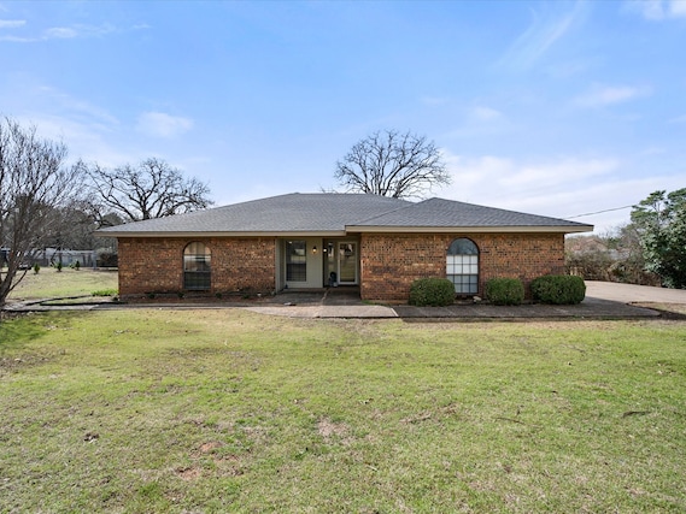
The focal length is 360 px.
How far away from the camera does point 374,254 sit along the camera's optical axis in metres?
11.6

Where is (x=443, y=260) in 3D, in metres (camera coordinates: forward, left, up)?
(11.60, -3.20, -0.12)

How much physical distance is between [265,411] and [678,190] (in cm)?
3292

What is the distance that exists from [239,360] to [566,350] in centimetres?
545

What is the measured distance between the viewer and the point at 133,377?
4860 millimetres

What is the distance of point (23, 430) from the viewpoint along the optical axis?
3396mm

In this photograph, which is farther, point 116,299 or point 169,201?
point 169,201

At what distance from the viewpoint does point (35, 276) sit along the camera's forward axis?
75.9 ft

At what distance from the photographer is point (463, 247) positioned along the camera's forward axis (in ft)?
38.5

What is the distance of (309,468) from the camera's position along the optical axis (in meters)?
2.81

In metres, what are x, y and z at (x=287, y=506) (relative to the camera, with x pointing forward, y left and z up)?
(2.39, 0.37, -1.65)

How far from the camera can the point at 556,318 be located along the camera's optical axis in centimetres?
930

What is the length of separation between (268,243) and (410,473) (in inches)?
438

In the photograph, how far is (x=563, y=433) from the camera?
336cm

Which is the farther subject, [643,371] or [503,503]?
[643,371]

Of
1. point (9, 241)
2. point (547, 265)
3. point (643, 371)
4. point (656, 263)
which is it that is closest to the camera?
point (643, 371)

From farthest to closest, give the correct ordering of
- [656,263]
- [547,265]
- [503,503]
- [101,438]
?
1. [656,263]
2. [547,265]
3. [101,438]
4. [503,503]

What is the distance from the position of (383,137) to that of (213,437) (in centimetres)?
3933

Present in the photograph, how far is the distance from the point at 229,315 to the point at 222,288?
3.75m

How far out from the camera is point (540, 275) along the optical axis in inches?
460

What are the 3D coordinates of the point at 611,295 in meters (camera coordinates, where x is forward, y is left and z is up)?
(14.08, -10.40, -1.50)

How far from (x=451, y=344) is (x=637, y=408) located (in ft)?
9.67

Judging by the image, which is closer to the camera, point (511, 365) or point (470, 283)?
point (511, 365)
